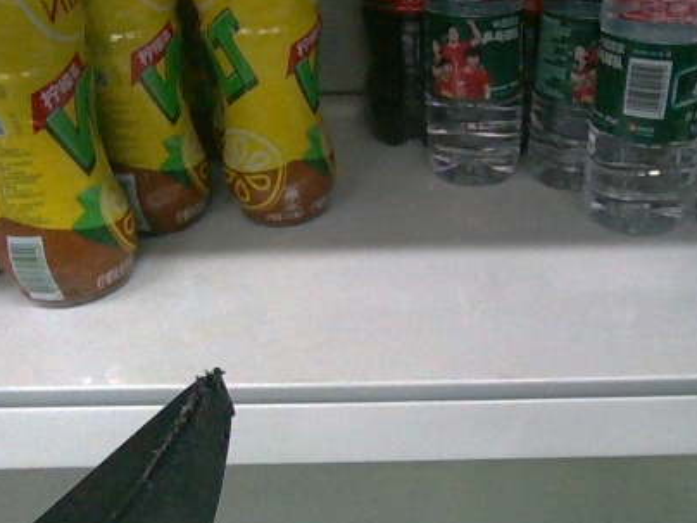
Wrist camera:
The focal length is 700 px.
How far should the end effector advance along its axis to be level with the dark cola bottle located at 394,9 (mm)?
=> The dark cola bottle located at 394,9: 400 mm.
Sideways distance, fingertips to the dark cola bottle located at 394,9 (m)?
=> Around 0.043 m to the left.
